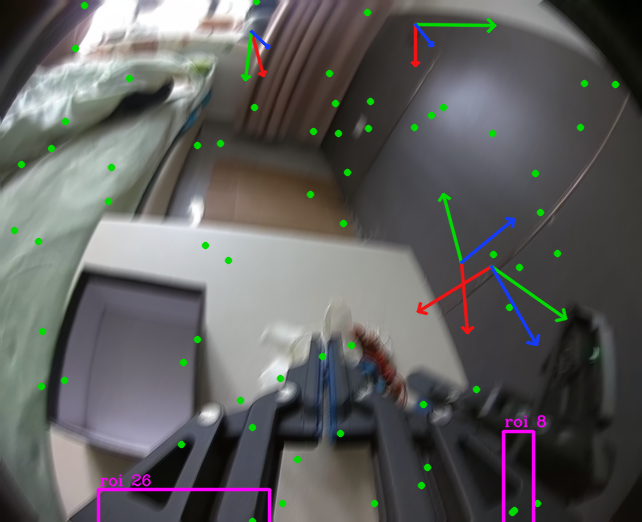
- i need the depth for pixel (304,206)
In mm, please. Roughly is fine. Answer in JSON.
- {"result_mm": 1099}
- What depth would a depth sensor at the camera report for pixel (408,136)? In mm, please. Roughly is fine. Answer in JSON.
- {"result_mm": 809}
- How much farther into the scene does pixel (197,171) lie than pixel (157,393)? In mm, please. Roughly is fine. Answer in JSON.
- {"result_mm": 843}
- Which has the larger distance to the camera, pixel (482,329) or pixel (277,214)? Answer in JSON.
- {"result": "pixel (277,214)"}
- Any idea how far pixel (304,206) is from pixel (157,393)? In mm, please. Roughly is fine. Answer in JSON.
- {"result_mm": 1048}
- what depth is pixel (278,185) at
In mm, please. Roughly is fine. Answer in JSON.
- {"result_mm": 1127}
